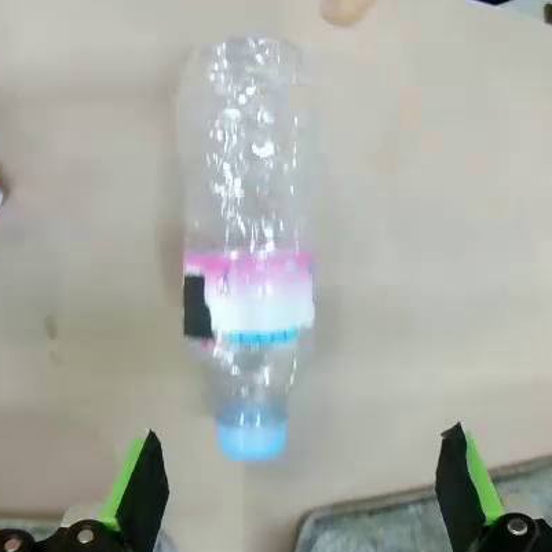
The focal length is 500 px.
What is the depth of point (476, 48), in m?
0.222
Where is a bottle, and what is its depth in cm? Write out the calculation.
Pixel: (247, 149)
Endpoints: (184, 251), (307, 247)
Size in pixels = sqrt((307 - 184)^2 + (251 - 247)^2) = 123 px
Real size ≈ 4.6 cm
Distance = focal length * real size / size in pixels = 500 * 4.6 / 123 = 18.7 cm
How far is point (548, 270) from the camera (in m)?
0.267
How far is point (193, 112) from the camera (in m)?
0.178
